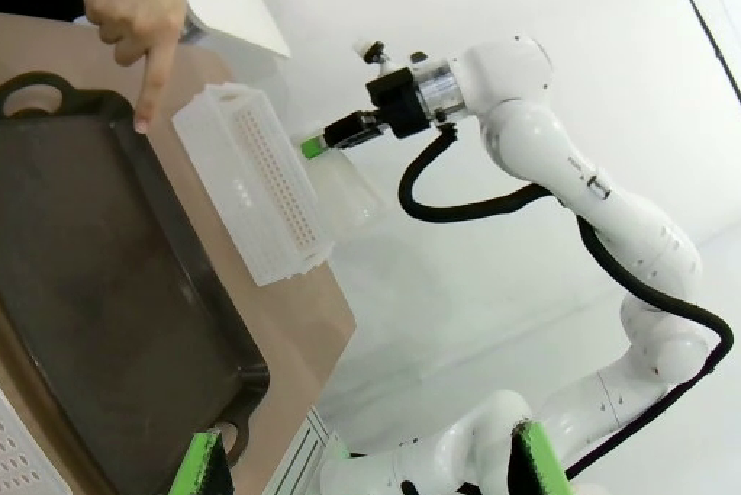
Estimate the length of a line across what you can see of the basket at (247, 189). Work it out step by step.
Physical size ≈ 28.7 cm
Edge pixels: (207, 86), (305, 272)
Size in pixels = sqrt((305 - 207)^2 + (272 - 86)^2) = 210 px
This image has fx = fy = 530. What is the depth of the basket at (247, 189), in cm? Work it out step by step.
Depth = focal length * physical size / size in pixels = 530 * 28.7 / 210 = 72.4 cm
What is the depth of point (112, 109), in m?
0.531
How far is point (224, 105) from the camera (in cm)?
78.0
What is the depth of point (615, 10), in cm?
117.9
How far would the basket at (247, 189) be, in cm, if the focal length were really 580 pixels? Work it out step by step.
Depth = focal length * physical size / size in pixels = 580 * 28.7 / 210 = 79.3 cm
